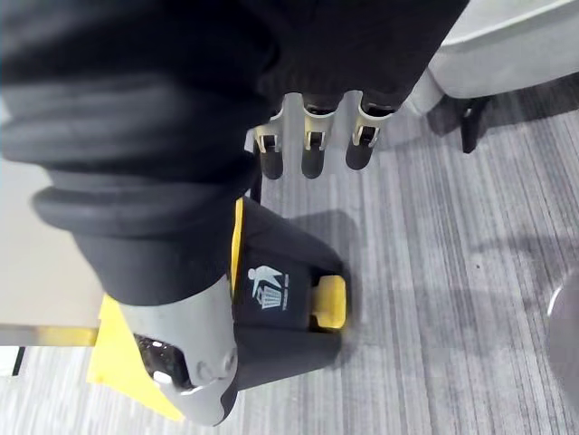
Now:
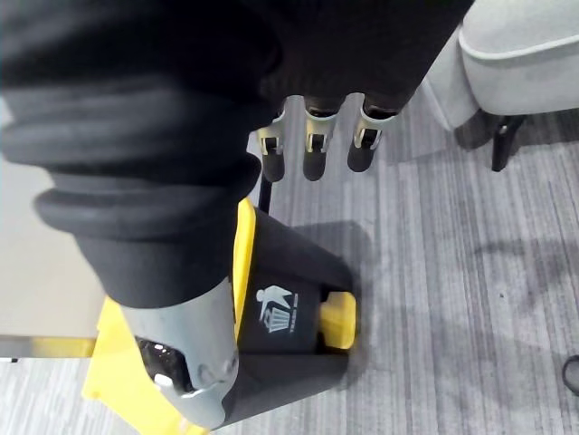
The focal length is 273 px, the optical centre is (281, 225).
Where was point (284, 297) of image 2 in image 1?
[275, 277]
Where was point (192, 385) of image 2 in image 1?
on the gripper
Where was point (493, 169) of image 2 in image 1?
[464, 151]
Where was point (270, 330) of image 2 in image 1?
[263, 306]
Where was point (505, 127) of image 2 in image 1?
[469, 110]
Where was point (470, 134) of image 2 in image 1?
[443, 120]
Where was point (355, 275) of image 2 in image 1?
[344, 259]
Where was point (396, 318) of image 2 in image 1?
[383, 296]
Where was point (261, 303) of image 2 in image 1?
[252, 281]
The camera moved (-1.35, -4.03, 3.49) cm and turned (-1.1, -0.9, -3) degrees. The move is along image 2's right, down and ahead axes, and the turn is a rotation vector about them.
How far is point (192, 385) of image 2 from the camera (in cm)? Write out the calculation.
In image 1: it moves with the camera, so can't triangulate
Estimated depth ≈ 7.0 cm
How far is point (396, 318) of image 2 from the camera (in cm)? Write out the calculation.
In image 1: (383, 296)
Lens distortion: small
Corrected for the turn = (383, 296) rotated by (1.1, 0.9, 3) degrees = (384, 296)
Shift in y = 296 - 318 = -22 px
Pixels from centre = 296 - 225 = 71 px
Depth = (focal length × move down - pixels from centre × move ahead) / shift = (273 × (-4.03) - 71 × 3.49) / (-22) = (-1100.19 - 247.79) / (-22) = -1347.98 / (-22) = 61.3 cm
